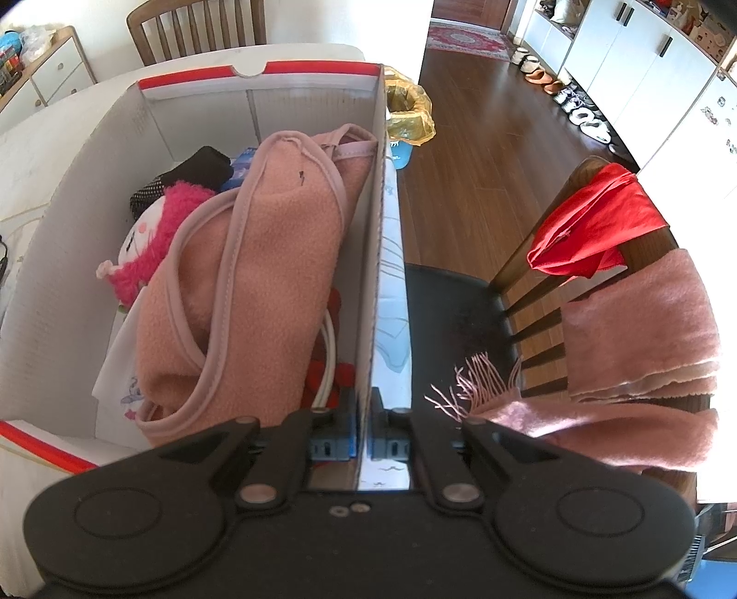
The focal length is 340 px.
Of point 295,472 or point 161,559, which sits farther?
point 295,472

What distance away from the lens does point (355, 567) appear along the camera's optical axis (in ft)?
0.135

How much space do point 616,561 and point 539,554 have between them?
0.044 feet

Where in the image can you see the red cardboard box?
[372, 258]

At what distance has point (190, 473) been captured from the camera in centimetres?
6.1

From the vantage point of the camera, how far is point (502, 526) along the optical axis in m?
0.047

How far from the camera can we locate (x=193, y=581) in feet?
0.111

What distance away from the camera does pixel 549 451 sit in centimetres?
7.0

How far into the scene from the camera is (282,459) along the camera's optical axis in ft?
0.234

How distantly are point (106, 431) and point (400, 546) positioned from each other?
0.753 feet

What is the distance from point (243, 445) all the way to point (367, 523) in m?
0.040

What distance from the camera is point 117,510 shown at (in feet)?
0.142

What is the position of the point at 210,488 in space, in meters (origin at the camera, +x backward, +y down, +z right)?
(-0.058, 0.034, -0.034)

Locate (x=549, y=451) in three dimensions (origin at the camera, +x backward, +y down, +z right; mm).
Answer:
(-71, 32, 42)

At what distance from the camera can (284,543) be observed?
0.045m

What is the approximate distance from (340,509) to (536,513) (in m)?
0.036

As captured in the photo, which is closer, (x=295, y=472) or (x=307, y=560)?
(x=307, y=560)
